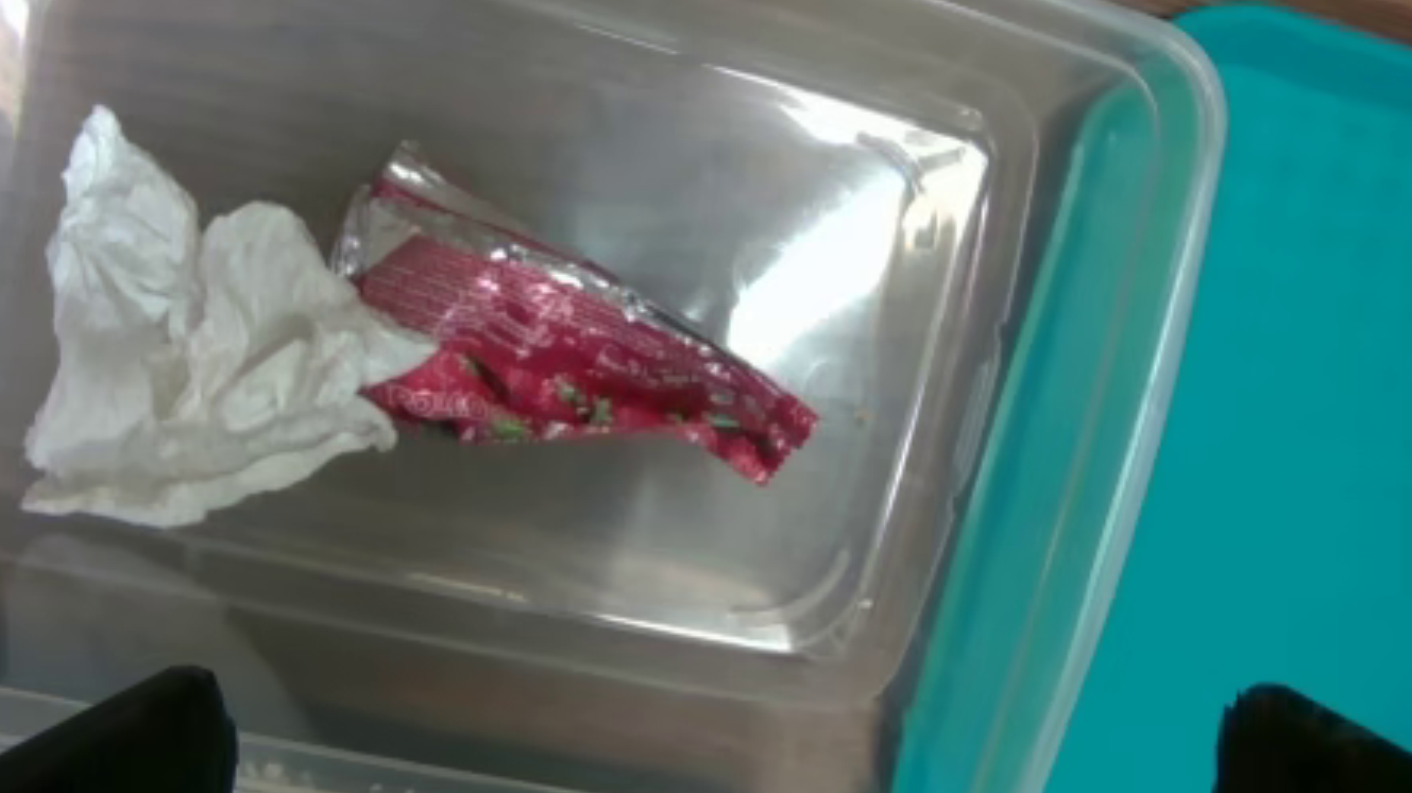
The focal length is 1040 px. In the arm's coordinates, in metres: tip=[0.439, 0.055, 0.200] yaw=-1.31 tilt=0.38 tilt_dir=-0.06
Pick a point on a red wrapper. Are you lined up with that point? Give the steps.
Red wrapper: at (568, 361)
Where the gripper would land: (640, 429)
Error right in the image ≈ -0.018 m
Error up in the image ≈ 0.018 m
Image right, in the arm's axes = (cos(yaw), sin(yaw)) = (cos(-1.31), sin(-1.31)) = (0.258, -0.966)
Image up, in the arm's axes = (-sin(yaw), cos(yaw)) = (0.966, 0.258)
Move = error right * image right + error up * image up = -0.018 * (0.258, -0.966) + 0.018 * (0.966, 0.258) = (0.013, 0.022) m
Target = tip + move = (0.439, 0.055) + (0.013, 0.022) = (0.452, 0.077) m
Length of the move = sqrt(0.013^2 + 0.022^2) = 0.026 m
Lined up (within 0.02 m)? 0.026 >= 0.02, so no
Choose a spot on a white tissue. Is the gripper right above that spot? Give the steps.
White tissue: at (227, 345)
Where the gripper would land: (640, 429)
Error right in the image ≈ -0.096 m
Error up in the image ≈ 0.023 m
Image right, in the arm's axes = (cos(yaw), sin(yaw)) = (cos(-1.31), sin(-1.31)) = (0.258, -0.966)
Image up, in the arm's axes = (-sin(yaw), cos(yaw)) = (0.966, 0.258)
Move = error right * image right + error up * image up = -0.096 * (0.258, -0.966) + 0.023 * (0.966, 0.258) = (-0.003, 0.099) m
Target = tip + move = (0.439, 0.055) + (-0.003, 0.099) = (0.436, 0.154) m
Length of the move = sqrt((-0.003)^2 + 0.099^2) = 0.099 m
Lined up (within 0.02 m)? 0.099 >= 0.02, so no
